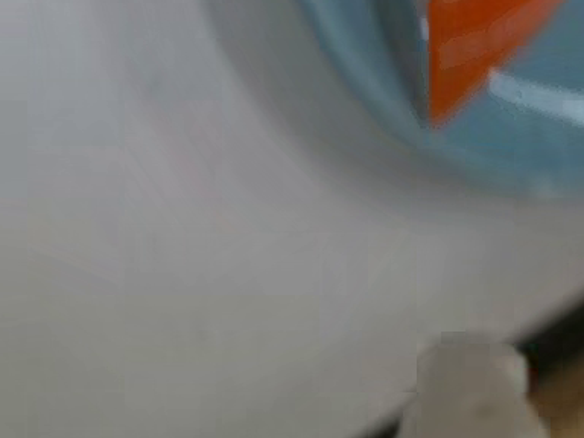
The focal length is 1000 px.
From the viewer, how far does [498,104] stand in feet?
1.173

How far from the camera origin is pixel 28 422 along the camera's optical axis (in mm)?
323

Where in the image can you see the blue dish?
[336, 8]

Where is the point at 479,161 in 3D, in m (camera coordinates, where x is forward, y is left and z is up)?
(0.357, -0.067, 0.020)

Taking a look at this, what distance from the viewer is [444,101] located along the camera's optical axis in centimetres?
32.3

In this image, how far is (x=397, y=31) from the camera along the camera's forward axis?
12.62 inches

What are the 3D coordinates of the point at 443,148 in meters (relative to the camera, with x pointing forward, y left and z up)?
(0.347, -0.052, 0.024)

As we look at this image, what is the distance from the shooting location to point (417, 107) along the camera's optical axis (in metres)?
0.331

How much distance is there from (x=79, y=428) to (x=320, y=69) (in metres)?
0.144

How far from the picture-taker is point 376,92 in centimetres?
32.4

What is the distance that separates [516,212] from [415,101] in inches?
3.20

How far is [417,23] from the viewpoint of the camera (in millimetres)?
323

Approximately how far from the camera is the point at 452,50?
315 mm
